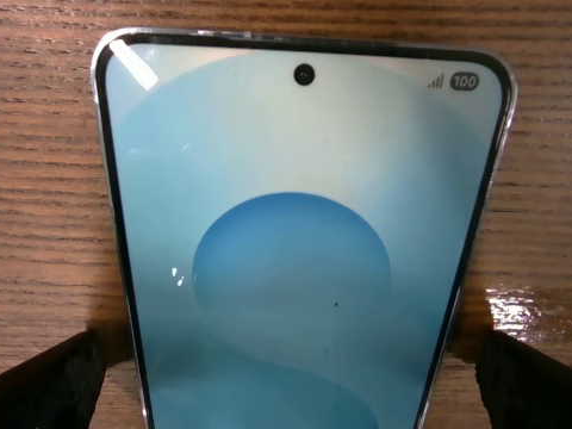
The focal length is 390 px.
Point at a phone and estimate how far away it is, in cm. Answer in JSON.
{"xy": [302, 149], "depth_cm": 7.4}
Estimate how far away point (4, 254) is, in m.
0.089
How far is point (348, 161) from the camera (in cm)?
7.5
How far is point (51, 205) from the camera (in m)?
0.084
